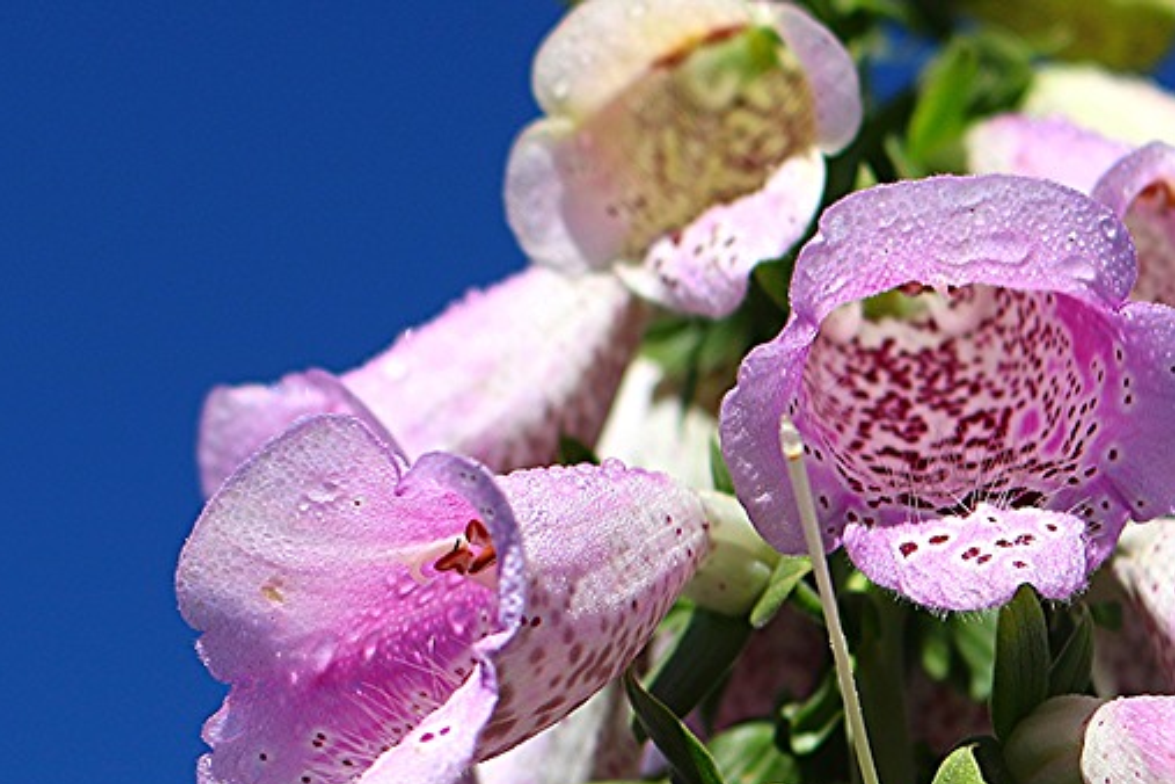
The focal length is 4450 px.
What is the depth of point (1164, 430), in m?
0.338
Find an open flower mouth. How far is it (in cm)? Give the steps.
Position in the image: (949, 395)
Edge pixels: (800, 395), (1097, 395)
Size in the image = 1097 - 800 = 297 px
Real size ≈ 2.3 cm
Distance from the camera = focal length * real size / size in the image = 4450 * 2.3 / 297 = 34.5 cm
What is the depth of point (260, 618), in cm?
34.2
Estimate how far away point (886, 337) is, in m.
0.356
